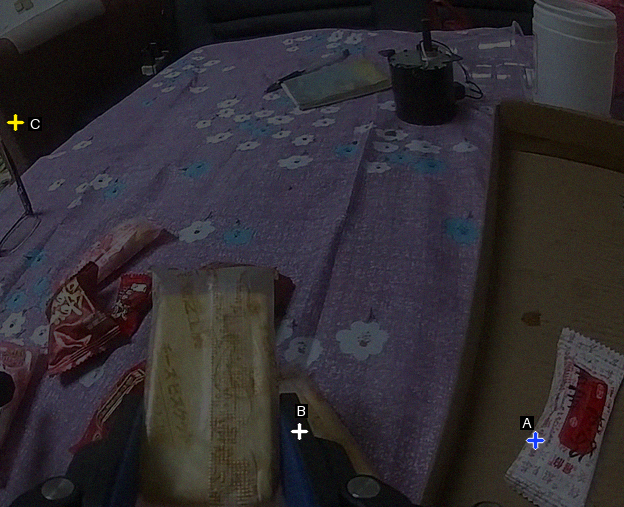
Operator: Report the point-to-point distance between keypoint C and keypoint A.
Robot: 148.1 centimetres
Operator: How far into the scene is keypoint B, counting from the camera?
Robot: 9.8 centimetres
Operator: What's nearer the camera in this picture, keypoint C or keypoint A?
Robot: keypoint A
